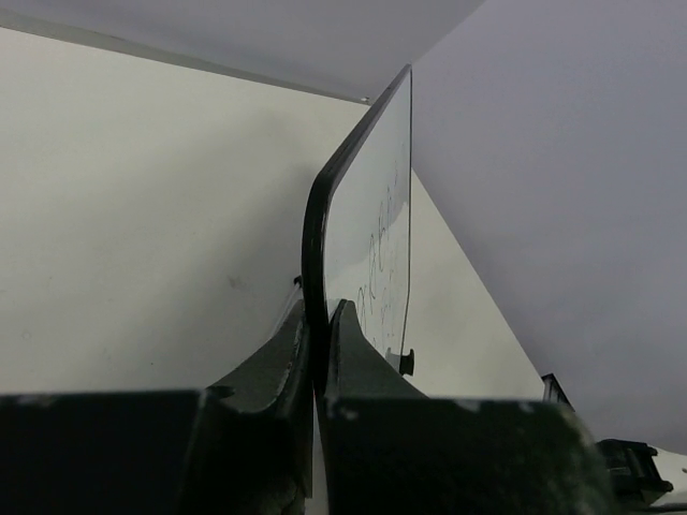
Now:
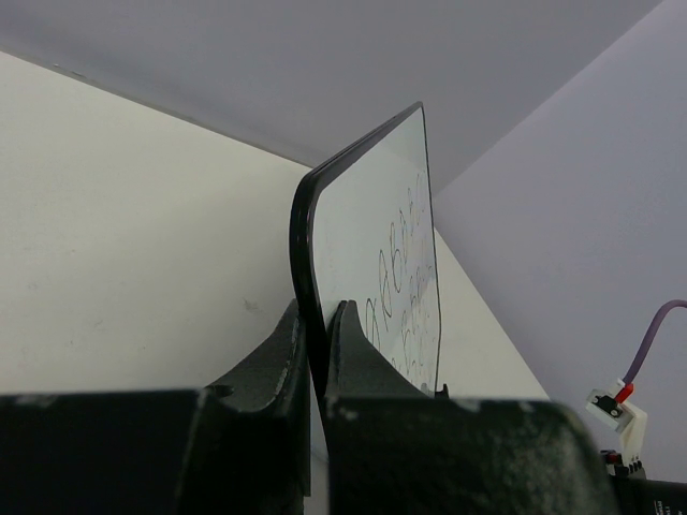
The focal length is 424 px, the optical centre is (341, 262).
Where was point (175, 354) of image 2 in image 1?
[180, 361]
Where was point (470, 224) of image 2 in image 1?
[424, 120]
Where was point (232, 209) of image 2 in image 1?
[194, 167]
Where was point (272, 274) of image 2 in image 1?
[247, 237]
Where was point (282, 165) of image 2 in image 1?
[233, 86]
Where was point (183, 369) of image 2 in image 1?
[190, 374]
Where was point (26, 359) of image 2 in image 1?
hidden
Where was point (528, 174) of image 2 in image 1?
[486, 68]
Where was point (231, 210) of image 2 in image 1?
[193, 169]
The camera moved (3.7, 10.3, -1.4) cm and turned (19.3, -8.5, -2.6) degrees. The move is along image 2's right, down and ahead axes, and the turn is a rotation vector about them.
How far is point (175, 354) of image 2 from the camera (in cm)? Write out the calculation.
Match in image 1: (180, 361)
Lens distortion: small
With the camera's turn undone = (180, 361) rotated by (-19.3, 8.5, 2.6) degrees = (223, 515)
Parallax in y = 515 - 354 = 161 px
Pixels from centre = 515 - 262 = 253 px
Depth = (focal length × move down - pixels from centre × move ahead) / parallax = (424 × 10.3 - 253 × (-1.4)) / 161 = (4367.2 - (-354.2)) / 161 = 4721.4 / 161 = 29.3 cm
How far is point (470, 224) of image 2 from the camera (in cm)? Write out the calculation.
Match in image 1: (424, 120)
Lens distortion: small
With the camera's turn undone = (424, 120) rotated by (-19.3, 8.5, 2.6) degrees = (489, 271)
Parallax in y = 271 - 224 = 47 px
Pixels from centre = 271 - 262 = 9 px
Depth = (focal length × move down - pixels from centre × move ahead) / parallax = (424 × 10.3 - 9 × (-1.4)) / 47 = (4367.2 - (-12.6)) / 47 = 4379.8 / 47 = 93.2 cm
